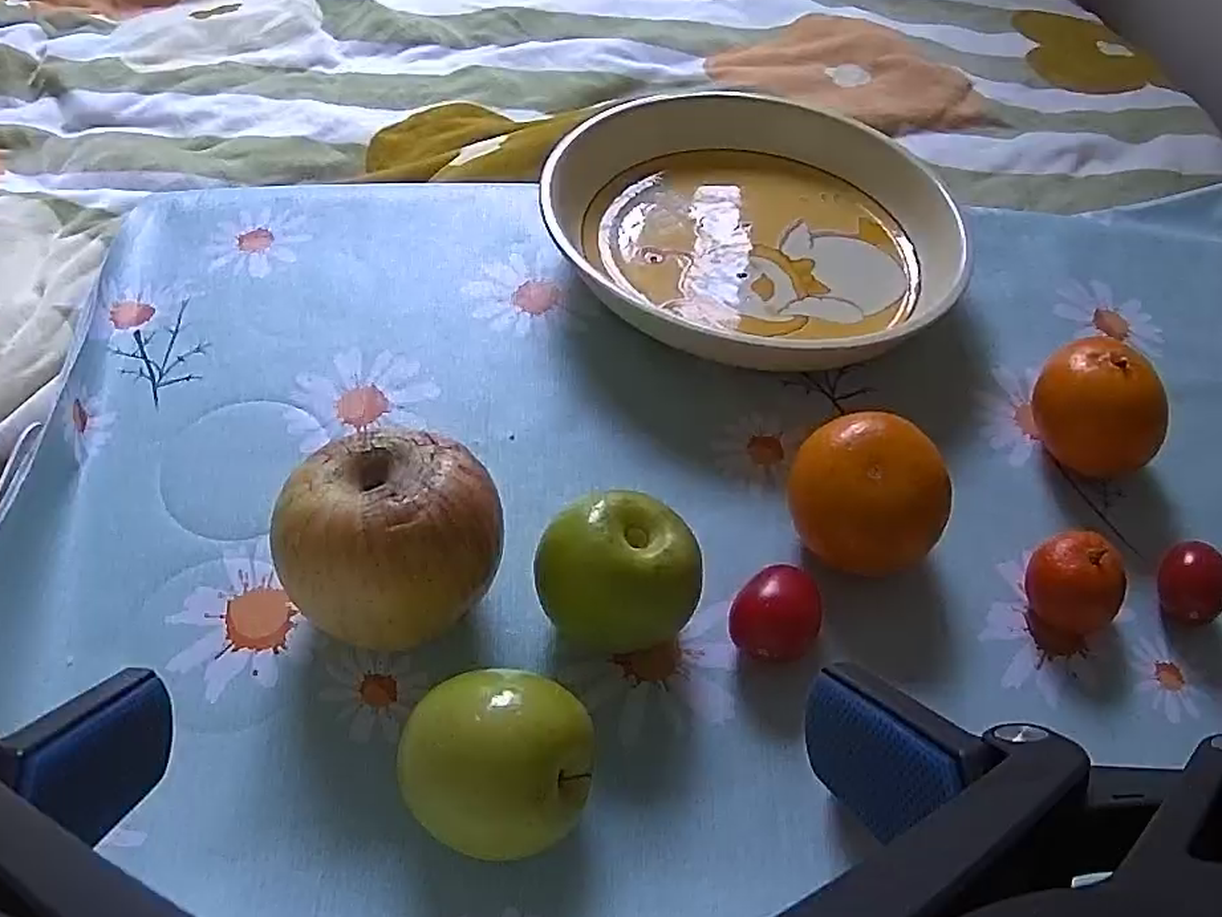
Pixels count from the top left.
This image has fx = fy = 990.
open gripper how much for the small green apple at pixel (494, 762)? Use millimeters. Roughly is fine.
54
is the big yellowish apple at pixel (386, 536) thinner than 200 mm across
Yes.
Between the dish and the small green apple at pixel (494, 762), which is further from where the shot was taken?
dish
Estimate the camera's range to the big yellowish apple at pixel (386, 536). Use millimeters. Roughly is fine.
286
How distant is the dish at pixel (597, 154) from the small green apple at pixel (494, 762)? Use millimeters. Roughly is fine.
328
